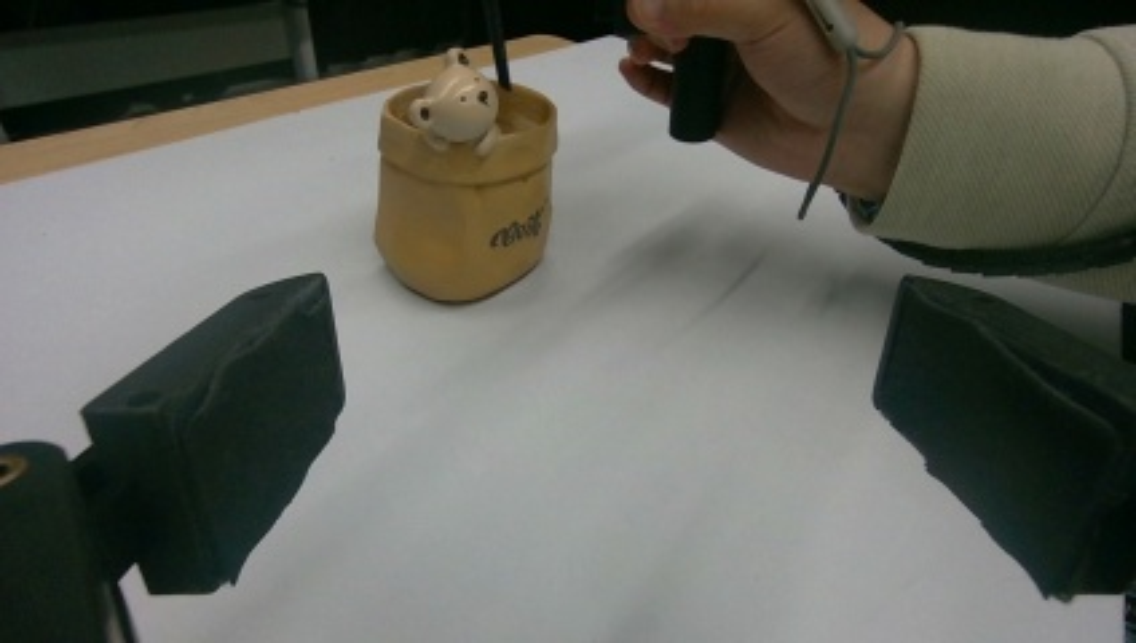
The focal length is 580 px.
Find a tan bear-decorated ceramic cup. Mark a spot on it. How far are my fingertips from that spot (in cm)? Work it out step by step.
Where the fingertips would meet: pixel (620, 332), depth ≈ 11.2 cm
Tan bear-decorated ceramic cup: pixel (464, 188), depth ≈ 23.5 cm
Forward = object depth - fingertip depth = 23.5 - 11.2 = 12.3 cm
Right of the fingertips ≈ -5.2 cm
Down from the fingertips ≈ -5.6 cm
Straight-line distance = sqrt(forward^2 + right^2 + down^2) = sqrt(12.3^2 + (-5.2)^2 + (-5.6)^2) = 14.5 cm
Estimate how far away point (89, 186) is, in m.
0.32
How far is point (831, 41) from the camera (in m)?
0.22
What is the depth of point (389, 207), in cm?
25.5
